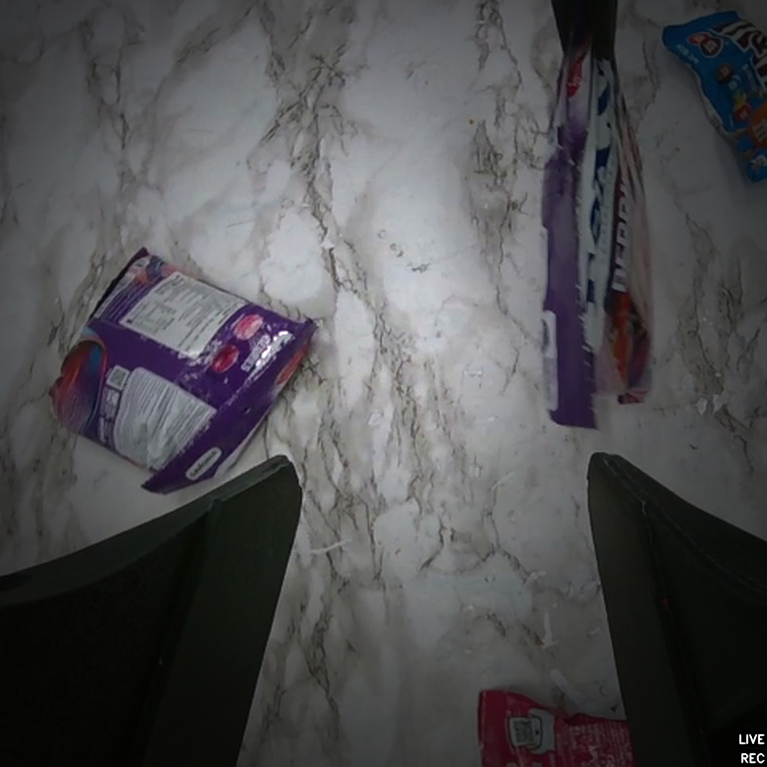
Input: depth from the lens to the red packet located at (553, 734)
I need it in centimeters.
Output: 31.3
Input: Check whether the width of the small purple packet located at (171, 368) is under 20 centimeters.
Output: Yes.
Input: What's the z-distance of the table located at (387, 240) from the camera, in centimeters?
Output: 40.4
